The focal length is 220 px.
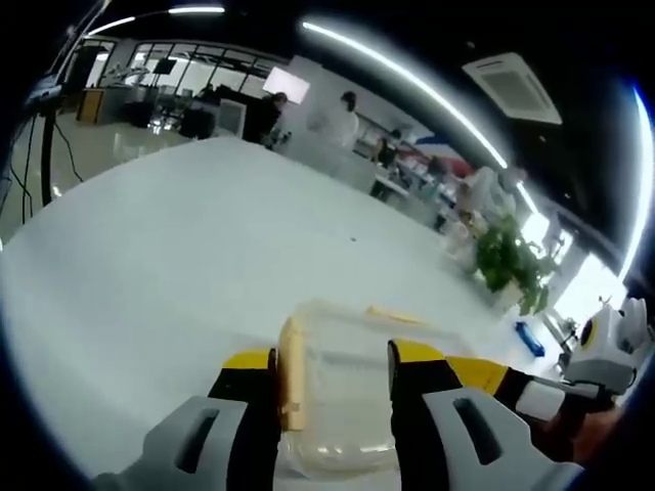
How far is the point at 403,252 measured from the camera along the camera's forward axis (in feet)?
1.811

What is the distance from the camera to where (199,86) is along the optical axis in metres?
3.211

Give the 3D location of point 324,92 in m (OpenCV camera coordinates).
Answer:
(-0.192, -3.301, 3.847)

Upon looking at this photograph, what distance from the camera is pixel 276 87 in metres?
2.121

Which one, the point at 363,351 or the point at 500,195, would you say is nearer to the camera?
the point at 363,351

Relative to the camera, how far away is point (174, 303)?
0.465 feet

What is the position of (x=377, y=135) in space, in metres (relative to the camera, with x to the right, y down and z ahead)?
(0.975, -2.479, 4.391)

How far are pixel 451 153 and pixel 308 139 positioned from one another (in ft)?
16.887

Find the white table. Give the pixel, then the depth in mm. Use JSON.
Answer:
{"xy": [205, 235], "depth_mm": 236}

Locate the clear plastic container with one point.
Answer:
(338,395)

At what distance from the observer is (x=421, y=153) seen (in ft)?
15.211

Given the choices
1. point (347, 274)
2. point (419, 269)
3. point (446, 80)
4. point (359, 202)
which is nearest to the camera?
point (347, 274)

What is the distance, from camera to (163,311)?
0.129 meters

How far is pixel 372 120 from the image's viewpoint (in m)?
4.231

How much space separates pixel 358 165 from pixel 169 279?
0.989 meters

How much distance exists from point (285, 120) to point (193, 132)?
6.129ft

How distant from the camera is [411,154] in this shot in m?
4.641

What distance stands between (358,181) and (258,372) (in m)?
1.036

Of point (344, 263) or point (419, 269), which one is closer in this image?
point (344, 263)
